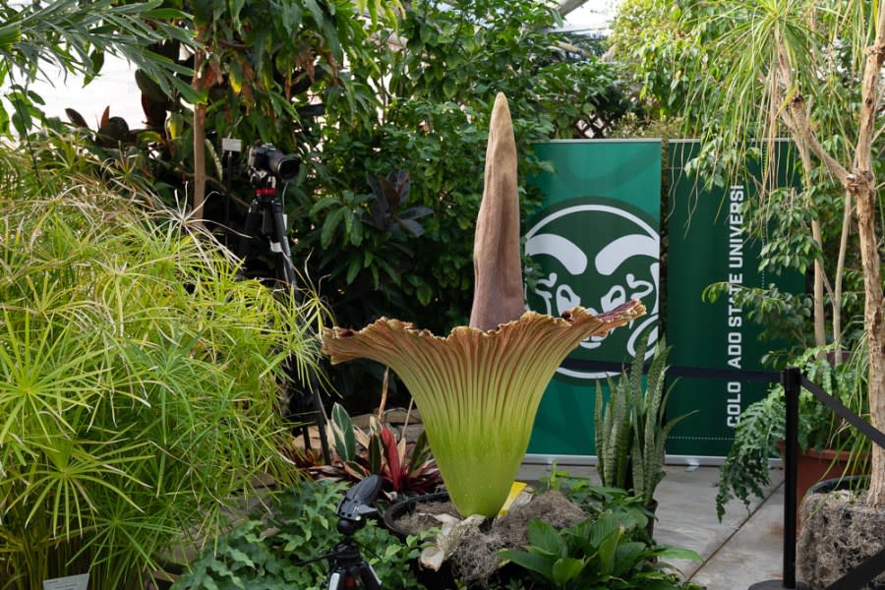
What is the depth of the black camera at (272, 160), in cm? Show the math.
Opposite edges: (249, 155), (299, 168)
Actual span ≈ 18.6 cm
Apparent span = sqrt((299 - 249)^2 + (168 - 155)^2) = 52 px
Focal length ≈ 920 px
Depth = focal length * actual span / apparent span = 920 * 18.6 / 52 = 329.1 cm
